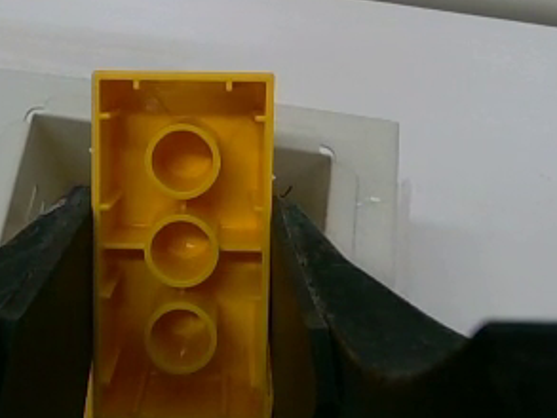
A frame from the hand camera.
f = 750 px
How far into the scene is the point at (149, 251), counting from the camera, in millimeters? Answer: approximately 132 mm
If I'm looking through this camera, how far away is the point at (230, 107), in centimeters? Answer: approximately 13.9 cm
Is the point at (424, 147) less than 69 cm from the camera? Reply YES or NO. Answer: YES
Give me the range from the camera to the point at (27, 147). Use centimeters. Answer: approximately 17.7 cm
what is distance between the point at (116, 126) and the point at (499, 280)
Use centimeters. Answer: approximately 21.6 cm
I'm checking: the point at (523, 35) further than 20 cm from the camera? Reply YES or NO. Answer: YES
